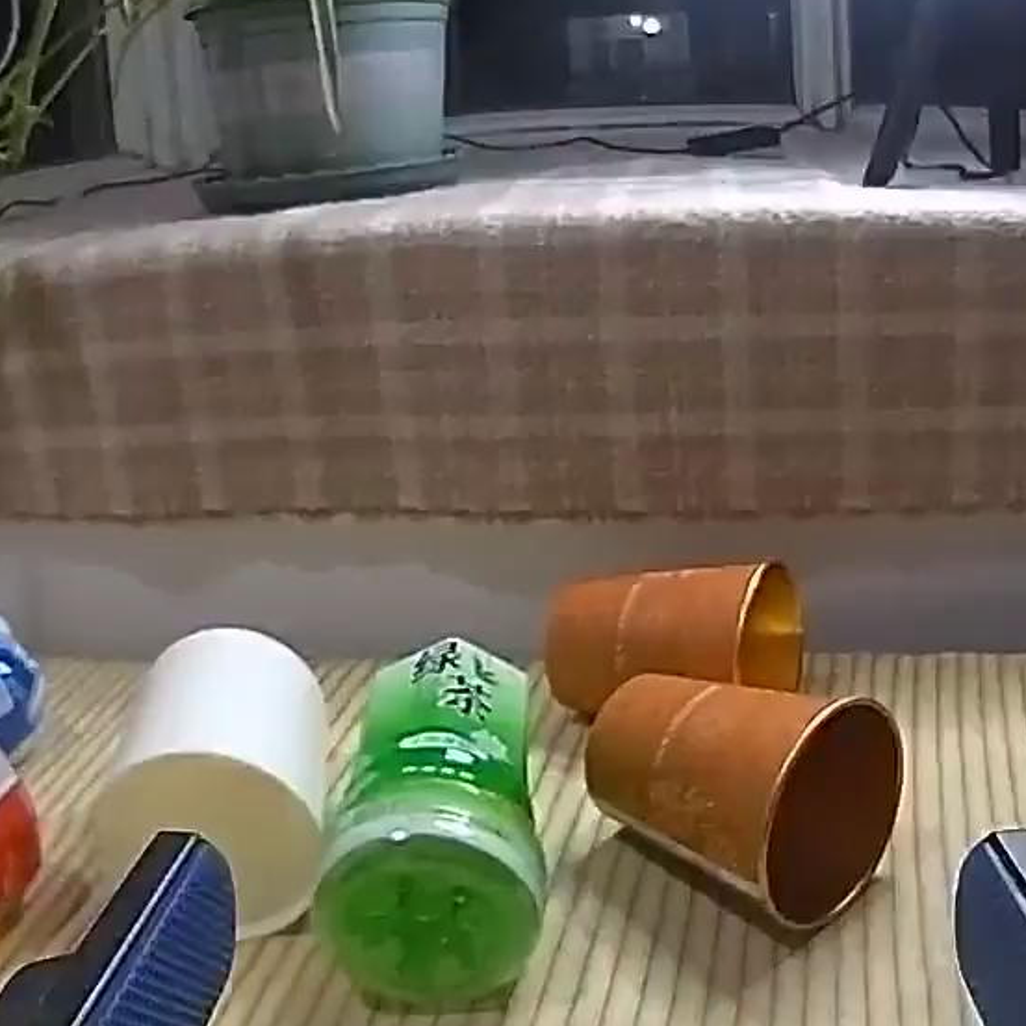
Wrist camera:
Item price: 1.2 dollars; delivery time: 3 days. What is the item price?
The item price is 1.2 dollars.
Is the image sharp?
No, the image looks somewhat soft and grainy.
Estimate how far from the lens the white cup at (230, 772) is.
31.5 centimetres.
Give me the width of the thing at (431, 837), please.
5.8 centimetres.
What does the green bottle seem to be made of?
Clear plastic
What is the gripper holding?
The gripper is open and isn't holding anything.
